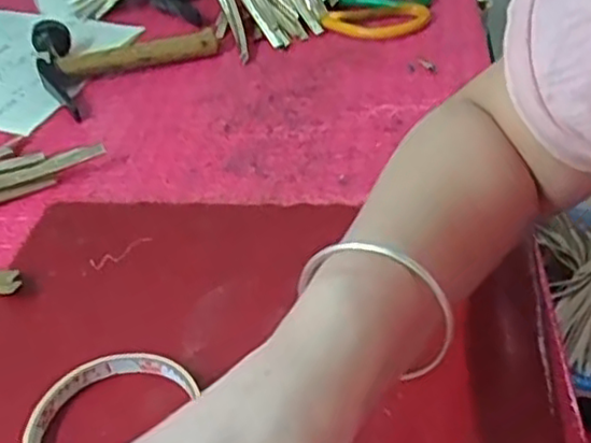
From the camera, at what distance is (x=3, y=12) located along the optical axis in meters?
0.776

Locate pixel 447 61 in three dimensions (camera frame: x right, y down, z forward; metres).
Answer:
(0.125, -0.132, 0.617)

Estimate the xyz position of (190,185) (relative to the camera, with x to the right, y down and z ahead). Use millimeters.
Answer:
(-74, -25, 530)

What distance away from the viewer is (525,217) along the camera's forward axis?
33.4cm

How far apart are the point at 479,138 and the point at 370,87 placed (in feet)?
0.931

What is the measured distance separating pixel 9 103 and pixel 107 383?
364mm

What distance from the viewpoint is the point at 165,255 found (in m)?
0.448

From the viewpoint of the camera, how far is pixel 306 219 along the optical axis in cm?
46.8

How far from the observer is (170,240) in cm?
45.8

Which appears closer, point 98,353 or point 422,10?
point 98,353

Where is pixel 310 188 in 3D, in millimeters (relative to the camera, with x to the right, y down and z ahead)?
(10, -22, 511)

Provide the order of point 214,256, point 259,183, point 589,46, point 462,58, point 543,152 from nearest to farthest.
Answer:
point 589,46, point 543,152, point 214,256, point 259,183, point 462,58

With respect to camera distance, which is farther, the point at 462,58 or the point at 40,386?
the point at 462,58

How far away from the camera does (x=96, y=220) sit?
0.478 m

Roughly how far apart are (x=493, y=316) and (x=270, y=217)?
169 millimetres

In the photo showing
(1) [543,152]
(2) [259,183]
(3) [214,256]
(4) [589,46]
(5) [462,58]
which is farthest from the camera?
(5) [462,58]

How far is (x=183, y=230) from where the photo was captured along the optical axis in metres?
0.465

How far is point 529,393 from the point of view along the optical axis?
1.151 feet

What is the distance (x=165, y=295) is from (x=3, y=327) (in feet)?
0.303

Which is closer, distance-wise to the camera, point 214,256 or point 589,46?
point 589,46

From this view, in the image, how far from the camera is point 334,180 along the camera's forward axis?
518 mm

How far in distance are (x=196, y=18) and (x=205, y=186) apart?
26.2cm

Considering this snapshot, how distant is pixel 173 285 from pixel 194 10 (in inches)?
15.72
